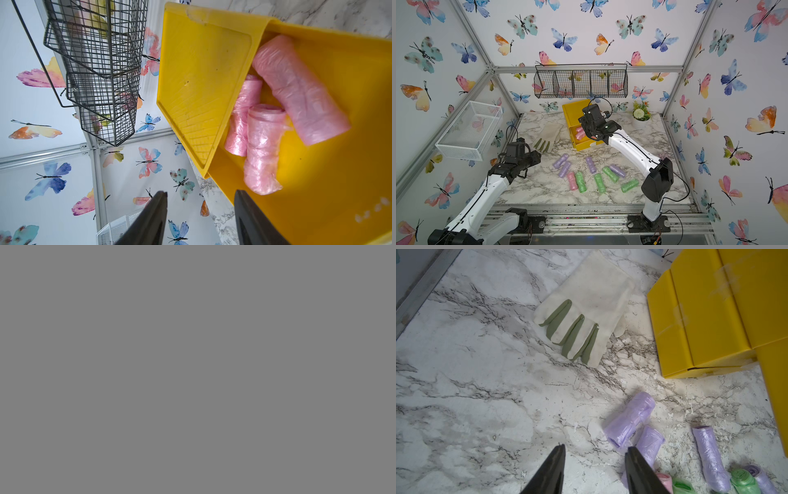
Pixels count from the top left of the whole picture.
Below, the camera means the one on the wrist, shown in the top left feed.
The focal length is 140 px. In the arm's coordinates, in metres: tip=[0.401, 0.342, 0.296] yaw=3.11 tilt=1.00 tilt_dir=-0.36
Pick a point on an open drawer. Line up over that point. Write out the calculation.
Open drawer: pixel (350, 169)
Going straight down, the gripper lands at: (290, 153)
Offset right in the picture ~ 0.051 m
Offset up in the picture ~ 0.003 m
Picture right, in the arm's axes = (cos(yaw), sin(yaw)) = (cos(3.11), sin(3.11)) = (-1.000, 0.032)
Picture up, in the arm's axes = (-sin(yaw), cos(yaw)) = (-0.032, -1.000)
Move = offset right * picture right + offset up * picture up = 0.051 * (-1.000, 0.032) + 0.003 * (-0.032, -1.000) = (-0.051, -0.001) m
Goal = tip + move = (0.401, 0.342) + (-0.051, -0.001) = (0.350, 0.341) m
Length of the move = sqrt((-0.051)**2 + (-0.001)**2) = 0.051 m
Lined up before moving (within 0.02 m)? 0.051 >= 0.02, so no
